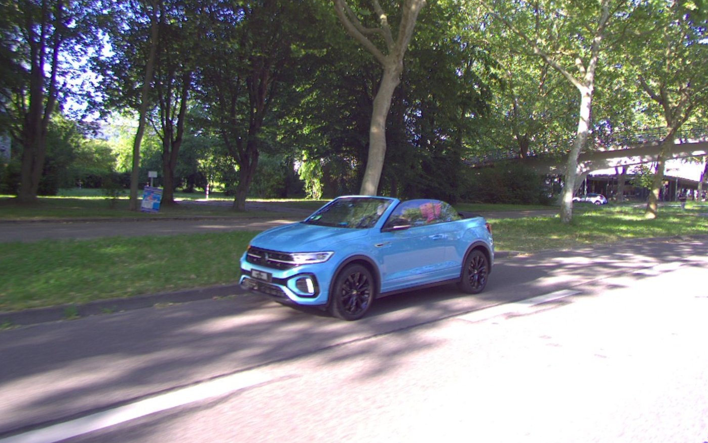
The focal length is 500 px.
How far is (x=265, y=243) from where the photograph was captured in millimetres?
6434

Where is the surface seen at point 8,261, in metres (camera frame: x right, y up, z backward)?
(-5.20, -0.59, -7.25)

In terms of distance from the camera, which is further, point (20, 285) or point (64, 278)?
point (64, 278)

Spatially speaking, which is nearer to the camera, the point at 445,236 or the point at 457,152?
the point at 445,236

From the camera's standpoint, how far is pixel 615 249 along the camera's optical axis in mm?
14534

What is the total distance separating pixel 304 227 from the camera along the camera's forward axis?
681 centimetres

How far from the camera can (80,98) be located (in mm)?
23118

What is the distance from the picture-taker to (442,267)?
7276 mm

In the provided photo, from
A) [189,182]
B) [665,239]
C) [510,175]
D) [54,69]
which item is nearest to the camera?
[665,239]

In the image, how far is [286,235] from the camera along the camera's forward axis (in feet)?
21.1

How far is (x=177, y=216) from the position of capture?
1537 centimetres

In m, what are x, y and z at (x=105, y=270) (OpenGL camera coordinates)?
(-3.83, -0.72, -7.54)

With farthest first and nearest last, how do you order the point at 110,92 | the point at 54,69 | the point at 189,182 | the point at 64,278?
the point at 189,182, the point at 110,92, the point at 54,69, the point at 64,278

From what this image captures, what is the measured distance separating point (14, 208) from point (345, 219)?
1241 cm

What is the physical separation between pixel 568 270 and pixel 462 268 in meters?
3.79

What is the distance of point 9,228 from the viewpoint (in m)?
11.4

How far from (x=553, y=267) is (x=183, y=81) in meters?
15.8

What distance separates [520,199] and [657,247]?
2412 centimetres

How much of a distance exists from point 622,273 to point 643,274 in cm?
33

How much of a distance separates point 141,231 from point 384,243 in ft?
25.5

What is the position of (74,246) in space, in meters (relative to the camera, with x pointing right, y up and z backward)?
(-4.99, -0.44, -8.68)

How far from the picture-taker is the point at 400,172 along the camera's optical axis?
2376 centimetres

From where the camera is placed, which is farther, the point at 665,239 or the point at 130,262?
the point at 665,239
